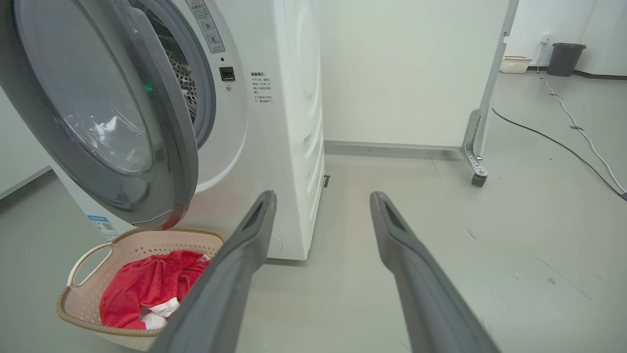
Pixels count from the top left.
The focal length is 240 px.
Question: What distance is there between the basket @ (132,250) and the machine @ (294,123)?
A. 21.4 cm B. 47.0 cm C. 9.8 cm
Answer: B. 47.0 cm

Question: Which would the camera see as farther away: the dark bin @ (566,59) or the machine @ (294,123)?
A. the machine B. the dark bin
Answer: B. the dark bin

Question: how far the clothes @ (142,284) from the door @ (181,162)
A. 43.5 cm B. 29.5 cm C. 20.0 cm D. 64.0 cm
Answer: B. 29.5 cm

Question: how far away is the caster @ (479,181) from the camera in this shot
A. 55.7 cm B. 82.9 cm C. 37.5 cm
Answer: B. 82.9 cm

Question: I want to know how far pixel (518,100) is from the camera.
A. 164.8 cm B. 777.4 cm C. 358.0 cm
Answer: A. 164.8 cm

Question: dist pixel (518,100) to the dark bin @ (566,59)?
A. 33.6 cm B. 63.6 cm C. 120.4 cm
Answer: C. 120.4 cm

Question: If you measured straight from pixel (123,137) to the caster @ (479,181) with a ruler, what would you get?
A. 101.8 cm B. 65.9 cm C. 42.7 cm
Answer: A. 101.8 cm

